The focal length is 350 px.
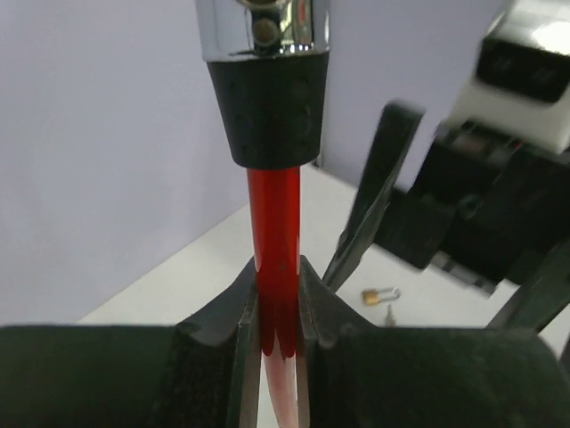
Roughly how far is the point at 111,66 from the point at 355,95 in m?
0.522

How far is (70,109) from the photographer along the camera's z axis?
493 millimetres

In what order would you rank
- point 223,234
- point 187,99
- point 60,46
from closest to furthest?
point 60,46 → point 187,99 → point 223,234

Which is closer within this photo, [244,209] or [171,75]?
[171,75]

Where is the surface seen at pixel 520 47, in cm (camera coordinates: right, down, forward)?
(9.7, -7.1, 14.2)

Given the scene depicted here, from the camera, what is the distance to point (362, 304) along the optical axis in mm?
673

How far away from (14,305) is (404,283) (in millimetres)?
705

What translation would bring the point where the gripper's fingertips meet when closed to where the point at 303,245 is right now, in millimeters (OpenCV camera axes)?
(41, 42, 639)

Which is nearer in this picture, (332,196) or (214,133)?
(214,133)

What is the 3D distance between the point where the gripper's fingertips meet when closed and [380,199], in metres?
0.074

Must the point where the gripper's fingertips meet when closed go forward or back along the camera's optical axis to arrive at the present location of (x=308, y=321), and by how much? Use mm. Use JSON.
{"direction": "back", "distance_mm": 68}

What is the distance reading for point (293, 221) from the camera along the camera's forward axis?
82 mm

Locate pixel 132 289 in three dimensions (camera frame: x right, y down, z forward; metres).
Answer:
(-0.329, 0.150, 0.734)

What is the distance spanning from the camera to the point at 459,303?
661mm

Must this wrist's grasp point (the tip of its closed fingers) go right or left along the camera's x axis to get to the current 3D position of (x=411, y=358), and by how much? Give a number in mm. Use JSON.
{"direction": "right", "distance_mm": 16}

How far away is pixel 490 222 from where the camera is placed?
18.7cm

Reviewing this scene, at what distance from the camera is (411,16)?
2.056 feet

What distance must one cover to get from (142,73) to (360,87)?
47.1cm

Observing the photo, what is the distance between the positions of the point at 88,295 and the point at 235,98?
0.738 metres

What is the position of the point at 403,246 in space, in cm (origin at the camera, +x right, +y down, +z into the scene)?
(7.5, 1.8, 22.3)

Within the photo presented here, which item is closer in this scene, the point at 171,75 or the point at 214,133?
the point at 171,75

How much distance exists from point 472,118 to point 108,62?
509 millimetres

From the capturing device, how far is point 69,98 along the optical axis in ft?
1.591

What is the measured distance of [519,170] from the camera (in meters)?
0.168

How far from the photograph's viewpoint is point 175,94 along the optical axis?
1.979ft

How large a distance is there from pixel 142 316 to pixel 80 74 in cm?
44.7

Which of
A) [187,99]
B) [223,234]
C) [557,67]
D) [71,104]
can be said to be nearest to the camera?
[557,67]
